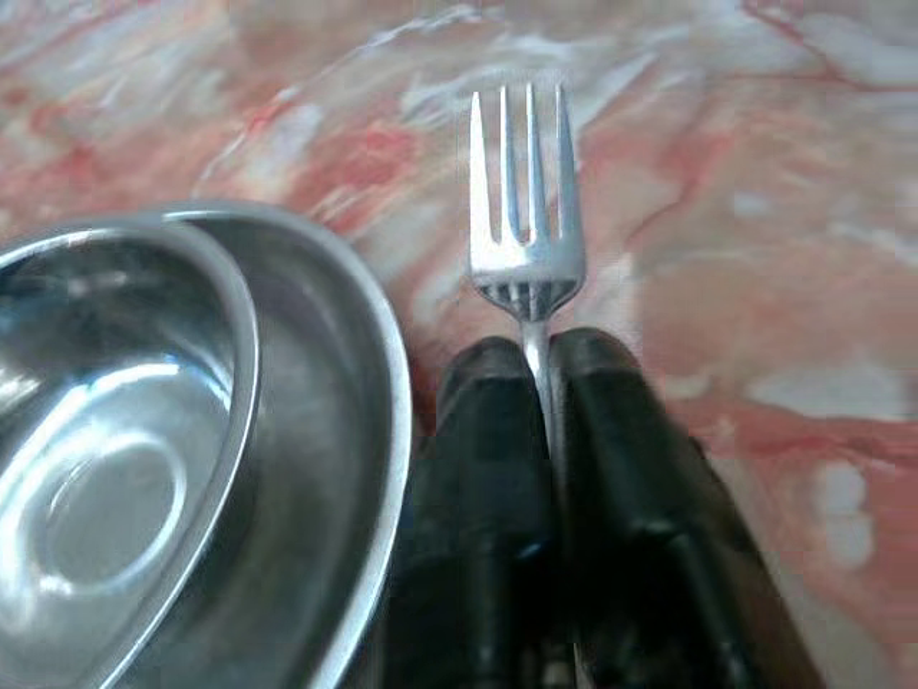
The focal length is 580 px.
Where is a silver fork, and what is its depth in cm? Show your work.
Pixel: (531, 276)
Opposite edges: (471, 267), (584, 267)
Span in pixels = 584 − 471 = 113 px
Actual span ≈ 2.3 cm
Depth = focal length × actual span / span in pixels = 580 × 2.3 / 113 = 11.8 cm
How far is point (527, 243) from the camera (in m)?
0.12
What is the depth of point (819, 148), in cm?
18.9
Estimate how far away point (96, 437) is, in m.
0.17
